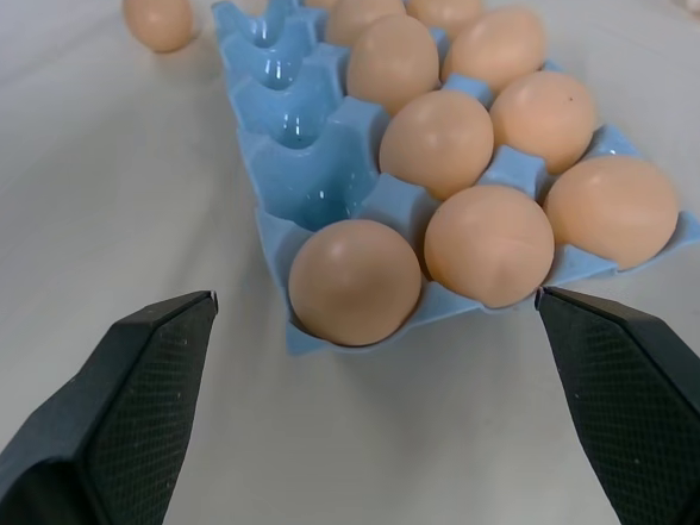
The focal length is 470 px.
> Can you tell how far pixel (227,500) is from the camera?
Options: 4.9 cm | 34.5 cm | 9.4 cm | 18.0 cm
9.4 cm
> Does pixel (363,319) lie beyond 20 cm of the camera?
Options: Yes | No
No
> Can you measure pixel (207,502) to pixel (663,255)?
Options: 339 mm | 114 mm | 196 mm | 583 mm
114 mm
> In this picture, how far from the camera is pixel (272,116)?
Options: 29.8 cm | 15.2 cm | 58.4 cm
15.2 cm
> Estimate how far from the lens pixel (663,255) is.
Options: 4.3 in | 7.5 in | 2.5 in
4.3 in
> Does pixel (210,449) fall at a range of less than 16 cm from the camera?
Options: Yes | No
Yes
